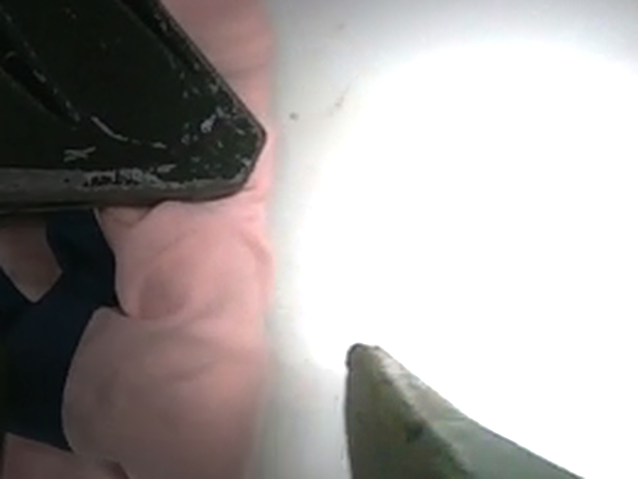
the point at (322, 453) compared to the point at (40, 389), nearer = point at (40, 389)
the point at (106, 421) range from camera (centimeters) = 13.8
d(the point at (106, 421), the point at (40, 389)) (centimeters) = 1.3
